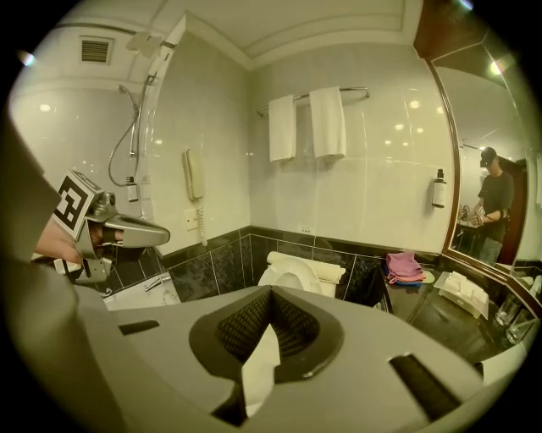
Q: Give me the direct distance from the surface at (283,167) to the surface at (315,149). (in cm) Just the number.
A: 22.4
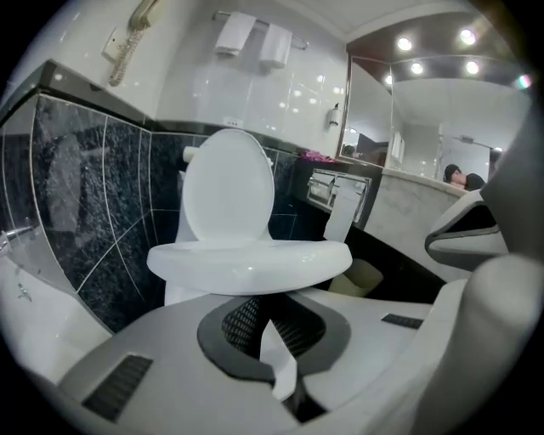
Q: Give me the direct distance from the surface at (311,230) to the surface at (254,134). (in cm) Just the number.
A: 85.2
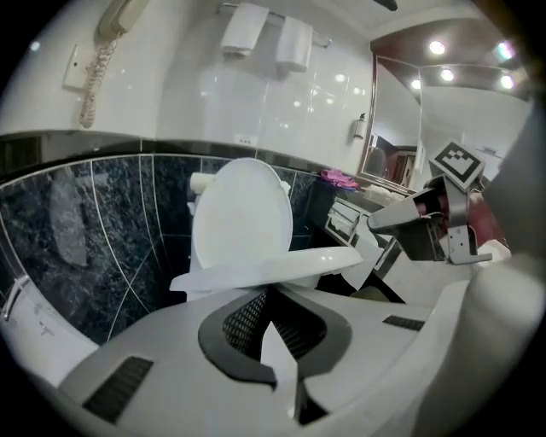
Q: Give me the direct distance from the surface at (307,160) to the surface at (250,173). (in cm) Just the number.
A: 38.9
